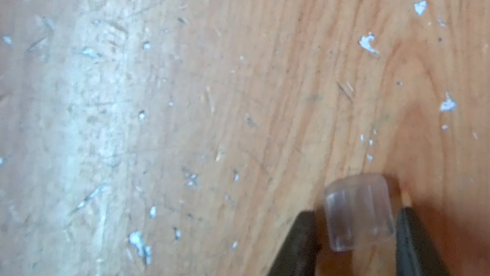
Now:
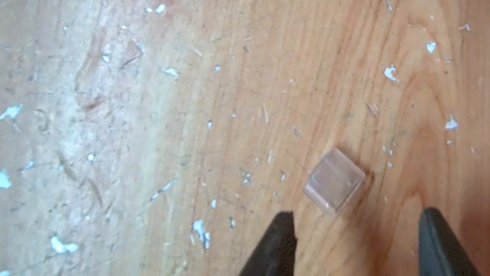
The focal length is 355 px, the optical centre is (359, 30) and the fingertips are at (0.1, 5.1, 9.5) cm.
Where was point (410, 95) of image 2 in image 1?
[394, 70]
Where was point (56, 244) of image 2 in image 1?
out of view
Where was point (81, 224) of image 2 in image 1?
out of view
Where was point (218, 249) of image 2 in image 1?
[162, 265]
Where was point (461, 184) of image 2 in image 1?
[460, 178]
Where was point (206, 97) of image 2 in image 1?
[135, 82]
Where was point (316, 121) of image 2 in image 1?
[275, 107]
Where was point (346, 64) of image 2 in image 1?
[310, 33]
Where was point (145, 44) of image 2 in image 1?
[54, 19]
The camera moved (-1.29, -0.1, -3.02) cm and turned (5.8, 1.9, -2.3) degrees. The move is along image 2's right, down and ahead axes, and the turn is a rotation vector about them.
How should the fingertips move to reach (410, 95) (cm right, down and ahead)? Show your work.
Same point in image 1: (394, 70)
Lens distortion: small
With the camera's turn undone = (394, 70) rotated by (-5.8, -1.9, 2.3) degrees = (380, 108)
Shift in x = 380 − 410 = -30 px
Pixels from centre = 380 − 359 = 21 px
Depth = (focal length × move right − pixels from centre × move ahead) ÷ shift = (355 × (-1.29) − 21 × (-3.02)) ÷ (-30) = (-457.95 − (-63.42)) ÷ (-30) = -394.53 ÷ (-30) = 13.2 cm
Right of the camera ≈ 1.9 cm
Down from the camera ≈ 2.2 cm
Offset = (right, down, depth) − fingertips = (1.9, 2.2, 13.2) − (0.1, 5.1, 9.5) = (1.8, -2.9, 3.7) cm
Would the fingertips close on that exact spot? no
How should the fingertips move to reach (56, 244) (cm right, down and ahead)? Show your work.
Same point in image 1: out of view, so can't triangulate
Estimated depth ≈ 11.8 cm
Right of the camera ≈ -10.1 cm
Down from the camera ≈ 6.7 cm
Offset = (right, down, depth) − fingertips = (-10.1, 6.7, 11.8) − (0.1, 5.1, 9.5) = (-10.2, 1.6, 2.3) cm
Would the fingertips close on that exact spot? no
